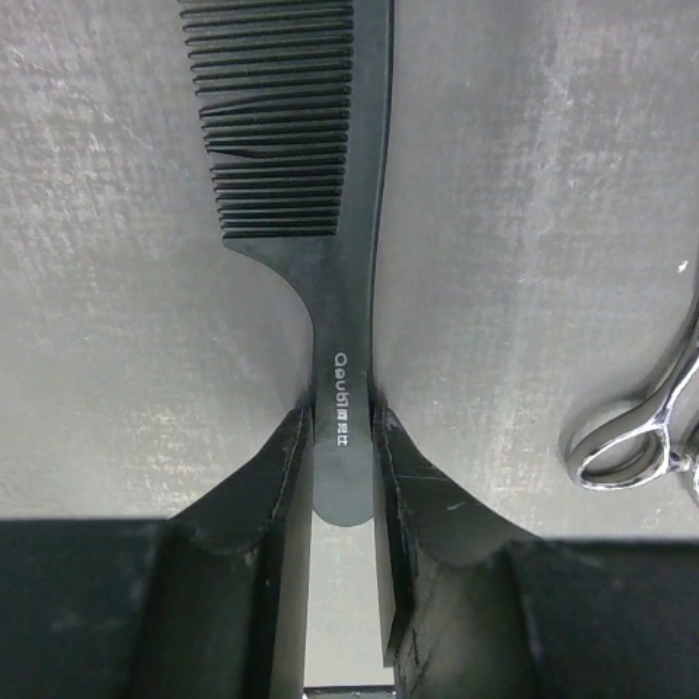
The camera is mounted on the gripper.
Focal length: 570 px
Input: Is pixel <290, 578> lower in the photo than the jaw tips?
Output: yes
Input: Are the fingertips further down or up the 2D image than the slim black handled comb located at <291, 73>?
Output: down
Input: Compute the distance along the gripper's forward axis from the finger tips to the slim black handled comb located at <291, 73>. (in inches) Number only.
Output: 0.8
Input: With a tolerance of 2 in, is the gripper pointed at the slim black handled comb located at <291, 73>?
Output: no
